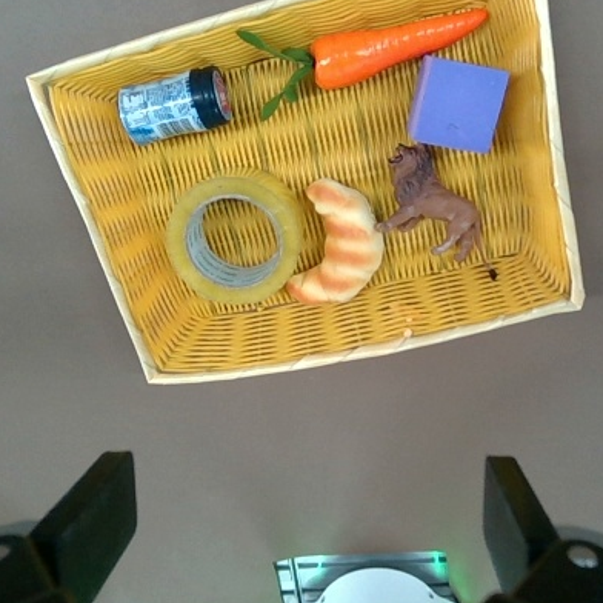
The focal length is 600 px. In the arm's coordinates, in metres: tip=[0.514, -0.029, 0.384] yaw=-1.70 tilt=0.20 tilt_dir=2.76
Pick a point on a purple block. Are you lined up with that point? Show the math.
Purple block: at (459, 97)
Where the gripper would land: (359, 192)
Gap right in the picture: about 0.076 m
Gap up in the picture: about 0.081 m
Picture right, in the arm's axes = (cos(yaw), sin(yaw)) = (cos(-1.70), sin(-1.70)) = (-0.129, -0.992)
Picture up, in the arm's axes = (-sin(yaw), cos(yaw)) = (0.992, -0.129)
Move = gap right * picture right + gap up * picture up = 0.076 * (-0.129, -0.992) + 0.081 * (0.992, -0.129) = (0.071, -0.086) m
Target = tip + move = (0.514, -0.029) + (0.071, -0.086) = (0.585, -0.115) m
Length of the move = sqrt(0.071^2 + (-0.086)^2) = 0.112 m
Lined up (within 0.02 m)? 0.112 >= 0.02, so no
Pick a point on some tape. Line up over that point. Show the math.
Tape: at (219, 280)
Where the gripper would land: (359, 192)
Gap right in the picture: about -0.119 m
Gap up in the picture: about -0.070 m
Picture right, in the arm's axes = (cos(yaw), sin(yaw)) = (cos(-1.70), sin(-1.70)) = (-0.129, -0.992)
Picture up, in the arm's axes = (-sin(yaw), cos(yaw)) = (0.992, -0.129)
Move = gap right * picture right + gap up * picture up = -0.119 * (-0.129, -0.992) + (-0.070) * (0.992, -0.129) = (-0.054, 0.127) m
Target = tip + move = (0.514, -0.029) + (-0.054, 0.127) = (0.460, 0.098) m
Length of the move = sqrt((-0.054)^2 + 0.127^2) = 0.138 m
Lined up before moving (within 0.02 m)? 0.138 >= 0.02, so no
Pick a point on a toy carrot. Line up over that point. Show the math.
Toy carrot: at (342, 59)
Where the gripper would land: (359, 192)
Gap right in the picture: about -0.011 m
Gap up in the picture: about 0.109 m
Picture right, in the arm's axes = (cos(yaw), sin(yaw)) = (cos(-1.70), sin(-1.70)) = (-0.129, -0.992)
Picture up, in the arm's axes = (-sin(yaw), cos(yaw)) = (0.992, -0.129)
Move = gap right * picture right + gap up * picture up = -0.011 * (-0.129, -0.992) + 0.109 * (0.992, -0.129) = (0.110, -0.003) m
Target = tip + move = (0.514, -0.029) + (0.110, -0.003) = (0.624, -0.032) m
Length of the move = sqrt(0.110^2 + (-0.003)^2) = 0.110 m
Lined up before moving (within 0.02 m)? 0.110 >= 0.02, so no
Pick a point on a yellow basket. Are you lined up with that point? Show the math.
Yellow basket: at (423, 297)
Where the gripper would land: (359, 192)
Gap right in the picture: about 0.057 m
Gap up in the picture: about -0.092 m
Picture right, in the arm's axes = (cos(yaw), sin(yaw)) = (cos(-1.70), sin(-1.70)) = (-0.129, -0.992)
Picture up, in the arm's axes = (-sin(yaw), cos(yaw)) = (0.992, -0.129)
Move = gap right * picture right + gap up * picture up = 0.057 * (-0.129, -0.992) + (-0.092) * (0.992, -0.129) = (-0.099, -0.045) m
Target = tip + move = (0.514, -0.029) + (-0.099, -0.045) = (0.415, -0.074) m
Length of the move = sqrt((-0.099)^2 + (-0.045)^2) = 0.109 m
Lined up (within 0.02 m)? 0.109 >= 0.02, so no
